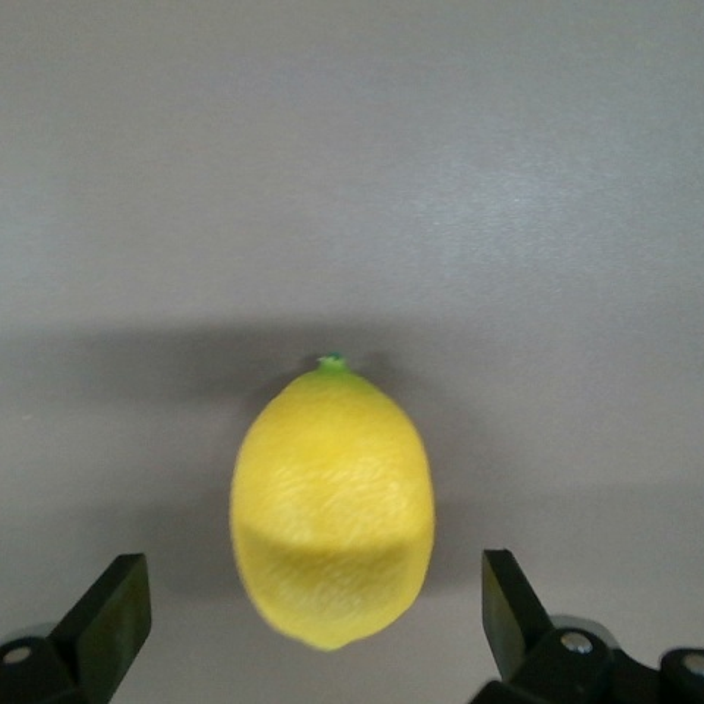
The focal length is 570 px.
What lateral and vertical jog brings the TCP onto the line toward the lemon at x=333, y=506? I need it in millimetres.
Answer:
5 mm to the right, 17 mm up
